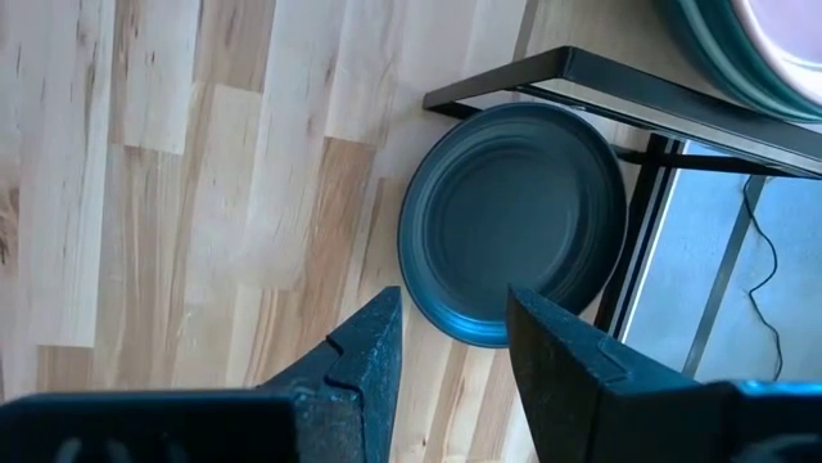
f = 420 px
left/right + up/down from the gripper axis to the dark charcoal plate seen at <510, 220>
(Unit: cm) right by 6.5 cm and down by 5.7 cm
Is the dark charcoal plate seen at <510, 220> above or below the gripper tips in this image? above
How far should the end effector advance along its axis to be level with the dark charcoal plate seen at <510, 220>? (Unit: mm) 233 mm
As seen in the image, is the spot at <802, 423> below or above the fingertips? below
